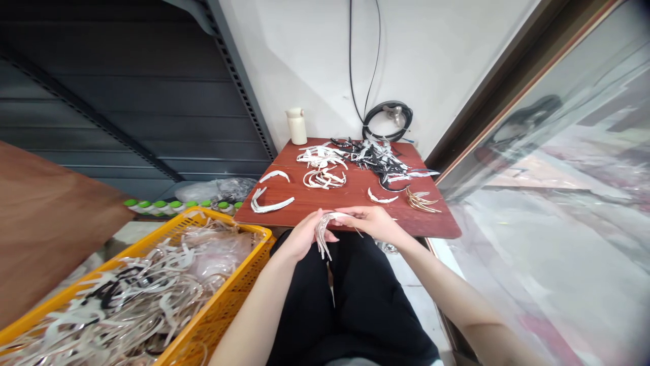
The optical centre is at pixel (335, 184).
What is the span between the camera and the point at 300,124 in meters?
0.640

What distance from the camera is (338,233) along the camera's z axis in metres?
0.422

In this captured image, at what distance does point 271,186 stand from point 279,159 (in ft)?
0.606

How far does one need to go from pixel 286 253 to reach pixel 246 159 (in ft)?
2.617

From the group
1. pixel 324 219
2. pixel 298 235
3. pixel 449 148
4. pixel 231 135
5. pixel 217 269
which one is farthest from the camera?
pixel 231 135

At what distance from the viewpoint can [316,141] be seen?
75.7cm

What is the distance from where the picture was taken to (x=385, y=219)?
0.281m

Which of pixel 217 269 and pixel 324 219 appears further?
pixel 217 269

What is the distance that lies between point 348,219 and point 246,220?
0.269 m

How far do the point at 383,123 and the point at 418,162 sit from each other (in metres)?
0.278

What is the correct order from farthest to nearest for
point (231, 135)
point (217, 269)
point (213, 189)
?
point (213, 189) → point (231, 135) → point (217, 269)

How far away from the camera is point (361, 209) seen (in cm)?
30.4

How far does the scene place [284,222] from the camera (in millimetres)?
394

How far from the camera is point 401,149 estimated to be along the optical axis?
0.725 m

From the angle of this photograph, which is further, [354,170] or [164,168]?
[164,168]

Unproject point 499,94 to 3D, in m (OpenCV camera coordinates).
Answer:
(0.491, -0.357, 0.481)

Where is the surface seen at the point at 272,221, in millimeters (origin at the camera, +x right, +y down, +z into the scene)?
(-160, 125, 399)

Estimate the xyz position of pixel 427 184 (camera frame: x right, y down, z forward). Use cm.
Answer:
(30.7, 0.5, 53.8)

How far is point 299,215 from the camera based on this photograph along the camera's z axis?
16.41 inches

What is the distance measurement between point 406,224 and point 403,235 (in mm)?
147

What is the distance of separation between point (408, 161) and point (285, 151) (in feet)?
1.677

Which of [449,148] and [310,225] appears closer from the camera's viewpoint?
[310,225]

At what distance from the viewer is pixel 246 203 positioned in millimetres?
459
